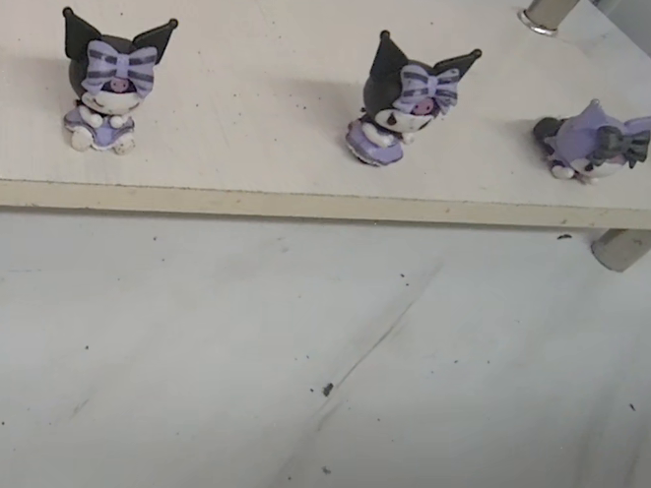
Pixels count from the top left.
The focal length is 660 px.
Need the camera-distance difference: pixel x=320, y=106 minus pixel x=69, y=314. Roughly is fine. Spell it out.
eight centimetres
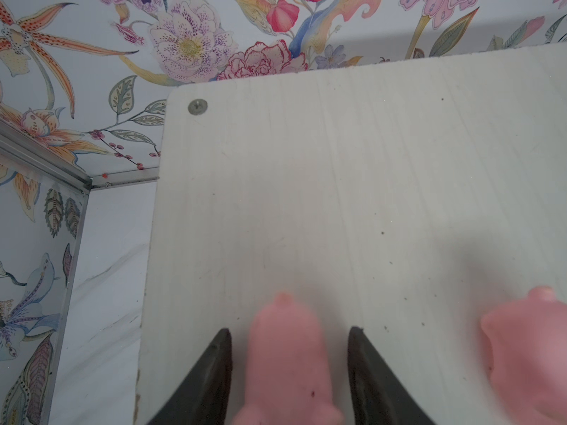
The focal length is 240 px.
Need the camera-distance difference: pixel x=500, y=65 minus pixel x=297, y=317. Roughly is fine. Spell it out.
six centimetres
